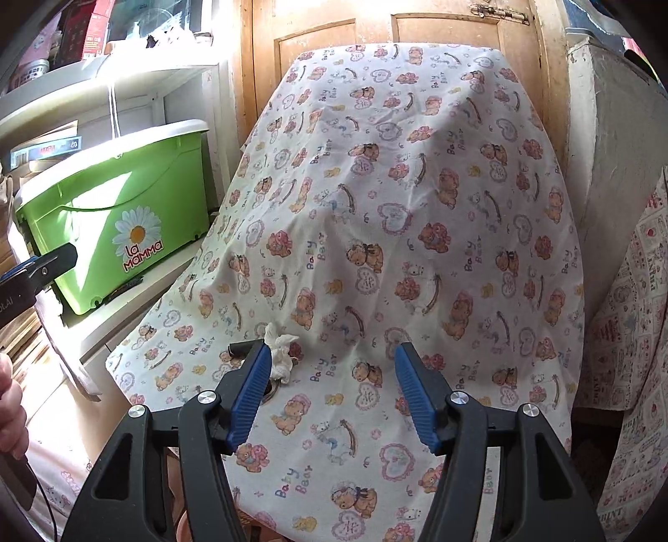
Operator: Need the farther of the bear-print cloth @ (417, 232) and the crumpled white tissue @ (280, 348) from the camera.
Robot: crumpled white tissue
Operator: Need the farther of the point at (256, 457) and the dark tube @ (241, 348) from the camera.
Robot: dark tube @ (241, 348)
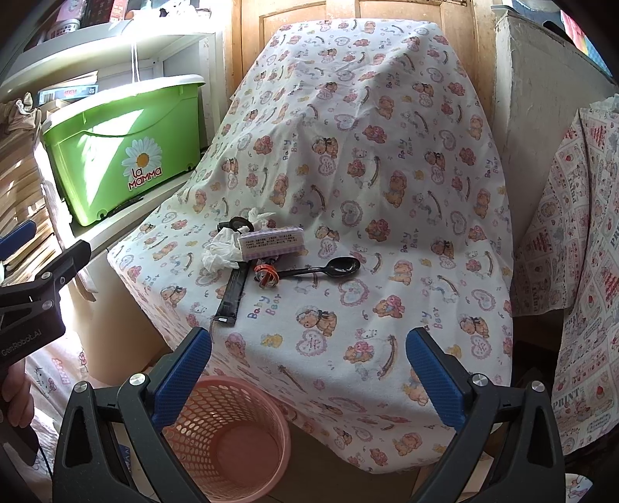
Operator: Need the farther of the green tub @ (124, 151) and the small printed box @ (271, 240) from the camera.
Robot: green tub
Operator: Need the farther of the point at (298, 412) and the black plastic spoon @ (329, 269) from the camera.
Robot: point at (298, 412)
